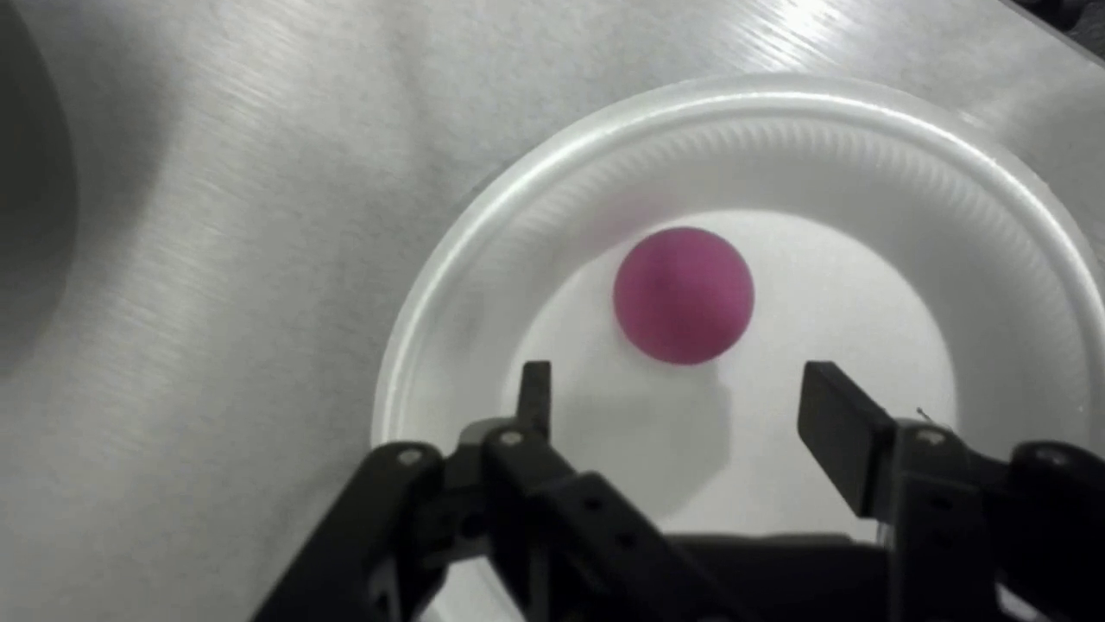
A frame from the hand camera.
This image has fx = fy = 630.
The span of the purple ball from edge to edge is 4.4 centimeters.
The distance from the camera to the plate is 16.9 centimeters.
